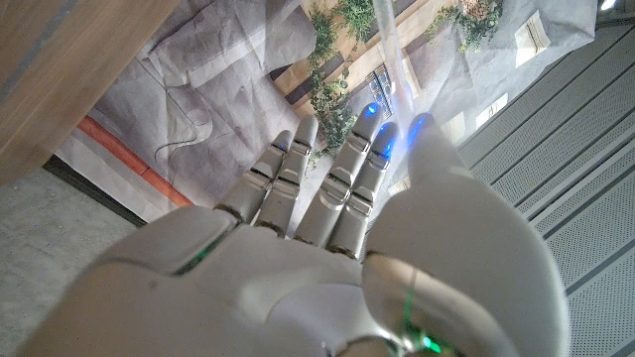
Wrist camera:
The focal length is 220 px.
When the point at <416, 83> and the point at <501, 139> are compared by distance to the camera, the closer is the point at <416, 83>.
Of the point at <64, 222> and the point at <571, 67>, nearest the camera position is the point at <64, 222>.
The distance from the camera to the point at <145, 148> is sixty-two centimetres.
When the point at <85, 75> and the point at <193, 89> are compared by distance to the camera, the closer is the point at <85, 75>.
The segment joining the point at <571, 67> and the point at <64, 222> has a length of two hundred seventy-four centimetres.
